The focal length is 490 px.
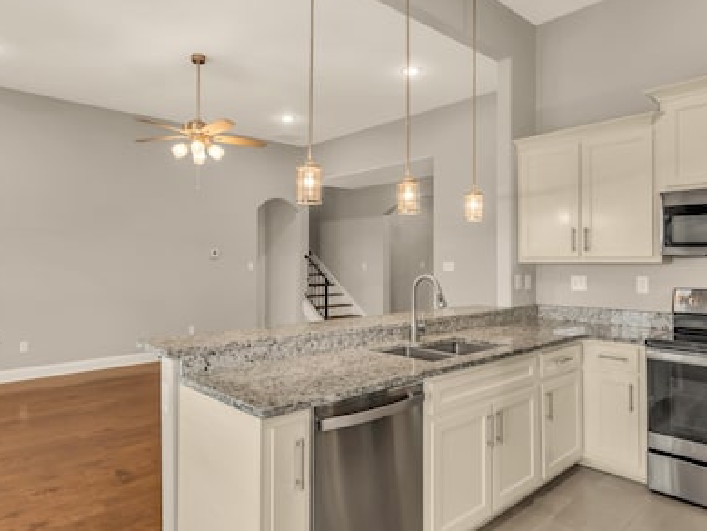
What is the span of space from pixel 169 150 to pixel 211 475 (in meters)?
5.53

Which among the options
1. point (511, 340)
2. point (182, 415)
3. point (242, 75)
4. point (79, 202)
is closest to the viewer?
point (182, 415)

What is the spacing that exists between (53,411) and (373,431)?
3.79 m

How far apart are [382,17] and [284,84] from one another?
6.03 feet

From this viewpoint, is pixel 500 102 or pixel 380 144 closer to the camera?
pixel 500 102

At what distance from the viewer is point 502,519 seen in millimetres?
2710

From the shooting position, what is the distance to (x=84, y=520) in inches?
104

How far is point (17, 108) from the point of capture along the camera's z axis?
207 inches

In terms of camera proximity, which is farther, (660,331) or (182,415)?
(660,331)

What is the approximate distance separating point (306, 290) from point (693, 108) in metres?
6.87

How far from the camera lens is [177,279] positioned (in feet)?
21.7

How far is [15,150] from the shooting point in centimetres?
526

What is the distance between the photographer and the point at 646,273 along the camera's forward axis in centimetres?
354

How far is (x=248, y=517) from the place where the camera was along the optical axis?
5.40 ft

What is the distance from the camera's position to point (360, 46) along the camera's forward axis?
13.4 ft

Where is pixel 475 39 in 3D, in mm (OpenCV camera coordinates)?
(898, -1687, 3631)

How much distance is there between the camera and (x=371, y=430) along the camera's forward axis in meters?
1.93

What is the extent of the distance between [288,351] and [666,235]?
2.51 m

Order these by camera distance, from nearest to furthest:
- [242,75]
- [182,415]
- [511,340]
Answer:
[182,415]
[511,340]
[242,75]

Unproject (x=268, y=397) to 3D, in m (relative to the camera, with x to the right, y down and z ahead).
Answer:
(-0.30, 0.46, 1.71)

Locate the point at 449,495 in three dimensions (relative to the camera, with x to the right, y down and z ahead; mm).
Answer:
(438, 1052, 2302)

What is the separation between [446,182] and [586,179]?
2512mm

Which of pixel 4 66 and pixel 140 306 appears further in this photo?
pixel 140 306
